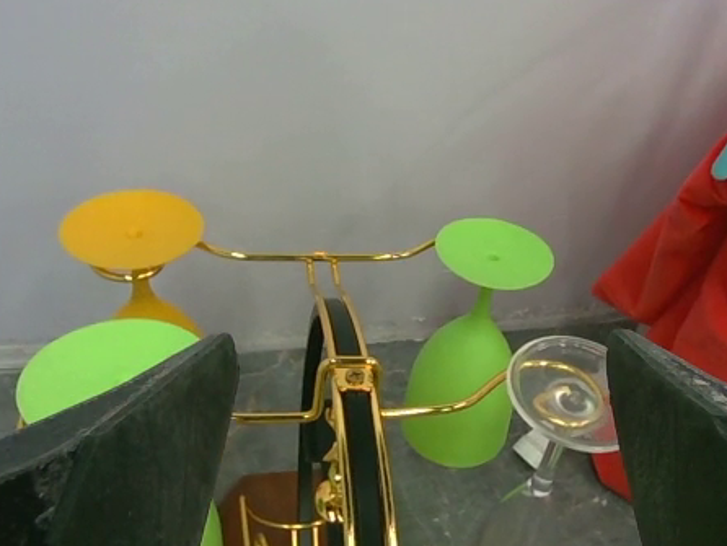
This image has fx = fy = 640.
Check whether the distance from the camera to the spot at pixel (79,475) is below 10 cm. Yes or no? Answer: Yes
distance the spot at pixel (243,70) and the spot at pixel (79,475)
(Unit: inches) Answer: 16.5 in
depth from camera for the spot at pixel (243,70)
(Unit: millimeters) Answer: 466 mm
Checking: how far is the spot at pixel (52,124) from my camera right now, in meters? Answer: 0.477 m
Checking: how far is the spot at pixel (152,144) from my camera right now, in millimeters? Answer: 495 mm
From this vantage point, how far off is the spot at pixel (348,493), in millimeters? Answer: 237 mm
